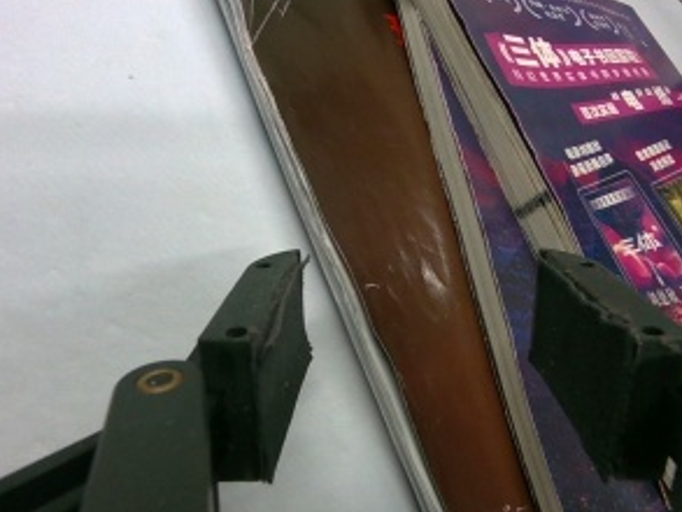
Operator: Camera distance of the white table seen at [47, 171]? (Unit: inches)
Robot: roughly 4.7 in
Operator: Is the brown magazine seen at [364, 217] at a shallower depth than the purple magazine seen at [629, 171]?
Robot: yes
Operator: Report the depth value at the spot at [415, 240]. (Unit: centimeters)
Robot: roughly 14.7 cm
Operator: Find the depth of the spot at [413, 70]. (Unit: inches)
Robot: roughly 7.3 in
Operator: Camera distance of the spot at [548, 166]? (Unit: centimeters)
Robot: roughly 16.3 cm
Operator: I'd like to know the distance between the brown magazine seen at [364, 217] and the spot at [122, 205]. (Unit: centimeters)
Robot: roughly 6.2 cm
